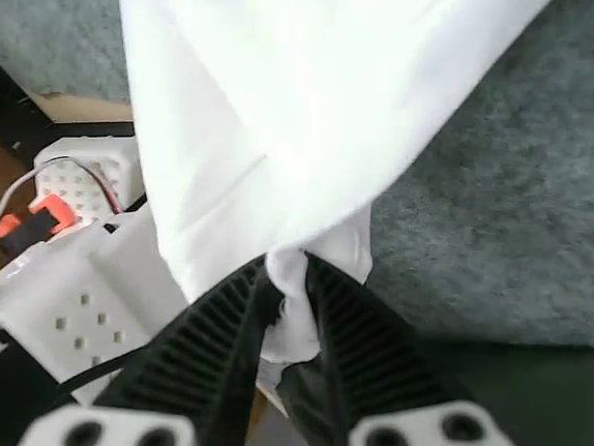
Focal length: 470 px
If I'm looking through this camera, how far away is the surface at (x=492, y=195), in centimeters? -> 16.7 cm.
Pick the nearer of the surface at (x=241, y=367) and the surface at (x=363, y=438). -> The surface at (x=363, y=438).
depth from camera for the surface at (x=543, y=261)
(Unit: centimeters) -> 17.6 cm.
